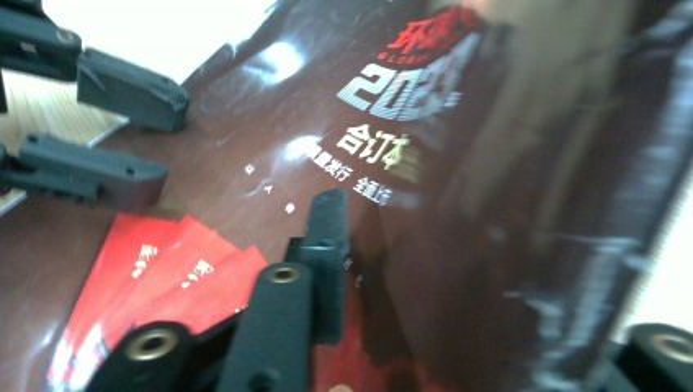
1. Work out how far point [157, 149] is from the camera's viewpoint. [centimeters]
16.6 cm
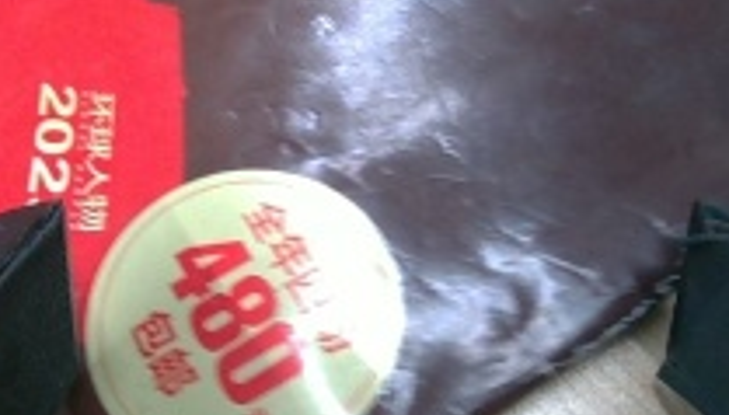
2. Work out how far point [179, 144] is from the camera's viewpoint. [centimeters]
9.6 cm
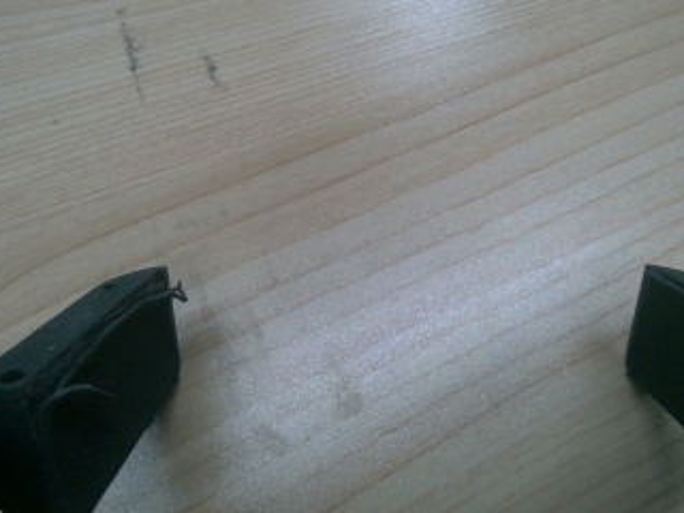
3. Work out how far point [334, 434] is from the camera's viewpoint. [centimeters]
9.3 cm
